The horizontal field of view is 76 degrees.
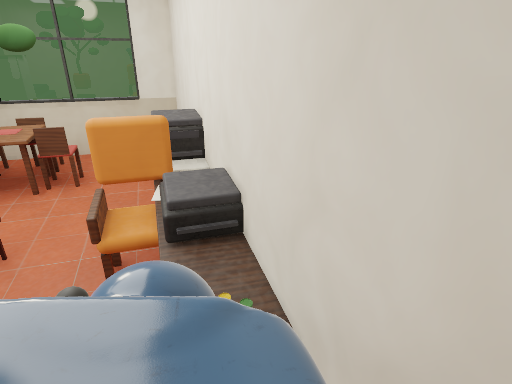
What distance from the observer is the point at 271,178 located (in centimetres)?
142.2

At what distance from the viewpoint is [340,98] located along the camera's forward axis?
2.747 feet

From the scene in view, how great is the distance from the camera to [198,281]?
310 millimetres

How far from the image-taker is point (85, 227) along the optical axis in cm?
361.9

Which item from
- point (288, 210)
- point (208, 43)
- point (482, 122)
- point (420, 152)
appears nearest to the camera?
point (482, 122)

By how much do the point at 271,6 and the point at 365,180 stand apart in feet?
2.645

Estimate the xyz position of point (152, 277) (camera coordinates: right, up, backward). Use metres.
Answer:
(-0.090, -0.074, -0.286)

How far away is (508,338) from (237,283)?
4.121 ft

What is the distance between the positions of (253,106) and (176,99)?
192.08 inches

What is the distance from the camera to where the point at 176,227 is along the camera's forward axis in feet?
6.206

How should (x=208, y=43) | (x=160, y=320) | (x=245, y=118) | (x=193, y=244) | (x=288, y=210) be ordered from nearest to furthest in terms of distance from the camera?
(x=160, y=320), (x=288, y=210), (x=245, y=118), (x=193, y=244), (x=208, y=43)

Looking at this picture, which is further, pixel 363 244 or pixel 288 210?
pixel 288 210

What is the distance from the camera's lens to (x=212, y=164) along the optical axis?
2.910 metres

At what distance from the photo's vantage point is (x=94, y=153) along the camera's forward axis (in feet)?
8.403

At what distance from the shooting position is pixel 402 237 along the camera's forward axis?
2.216 feet

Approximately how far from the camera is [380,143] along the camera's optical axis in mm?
708

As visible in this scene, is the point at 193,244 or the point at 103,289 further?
the point at 193,244

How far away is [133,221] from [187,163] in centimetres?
78.9

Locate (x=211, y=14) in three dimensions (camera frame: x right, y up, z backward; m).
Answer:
(-0.302, 1.203, -2.234)

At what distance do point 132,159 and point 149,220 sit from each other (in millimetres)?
511

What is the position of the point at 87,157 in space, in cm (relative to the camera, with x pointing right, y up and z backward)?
(-296.9, 60.8, -580.9)

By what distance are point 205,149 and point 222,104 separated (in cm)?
104.8
